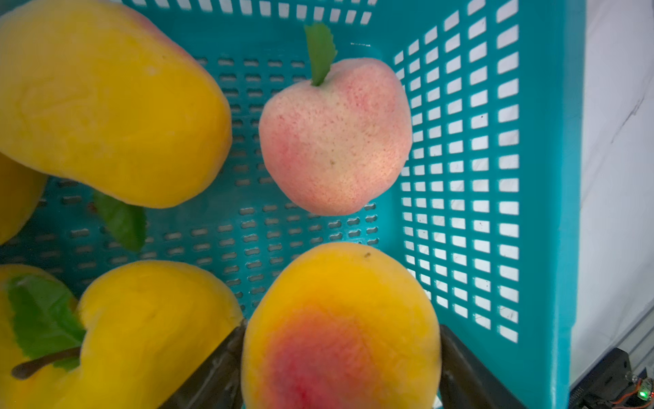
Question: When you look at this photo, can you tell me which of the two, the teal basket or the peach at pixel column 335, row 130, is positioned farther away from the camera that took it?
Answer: The teal basket.

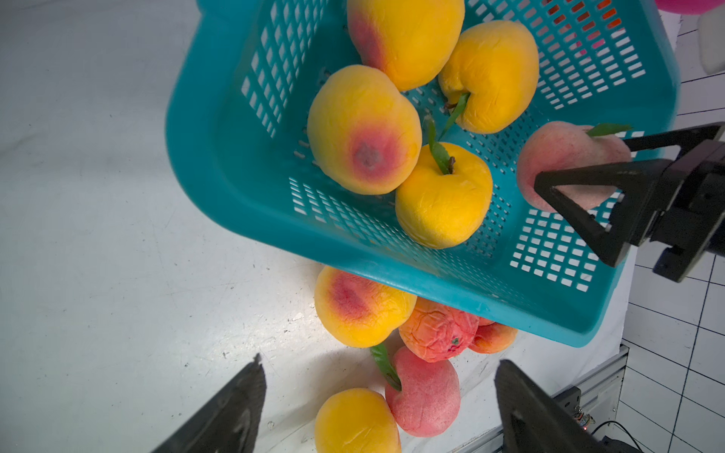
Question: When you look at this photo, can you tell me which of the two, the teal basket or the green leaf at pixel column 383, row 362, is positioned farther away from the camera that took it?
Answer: The teal basket.

